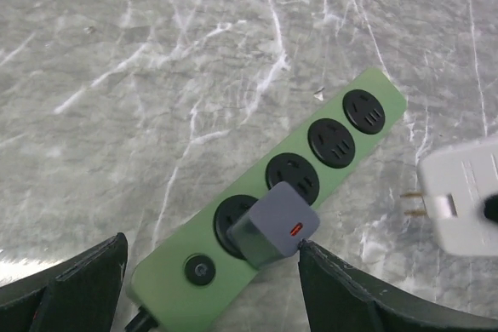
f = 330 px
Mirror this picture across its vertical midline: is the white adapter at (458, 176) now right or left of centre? Left
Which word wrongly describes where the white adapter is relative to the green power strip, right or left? Left
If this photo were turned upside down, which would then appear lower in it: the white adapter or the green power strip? The white adapter
